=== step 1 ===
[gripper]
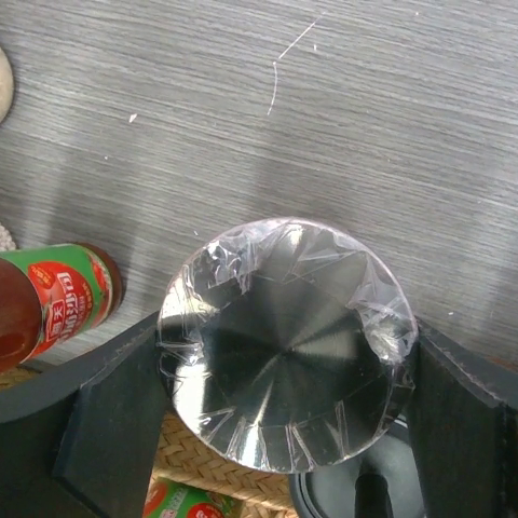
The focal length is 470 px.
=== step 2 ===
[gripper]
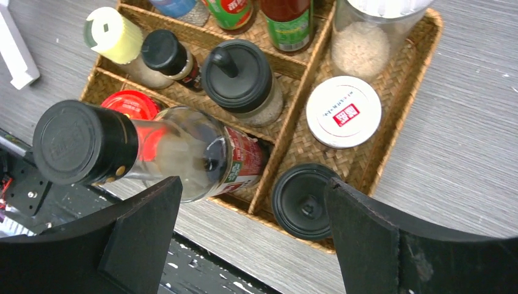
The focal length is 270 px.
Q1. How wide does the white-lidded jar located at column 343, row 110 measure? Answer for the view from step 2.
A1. Approx. 0.061 m

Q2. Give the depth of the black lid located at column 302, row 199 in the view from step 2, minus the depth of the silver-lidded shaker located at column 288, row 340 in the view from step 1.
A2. 0.094 m

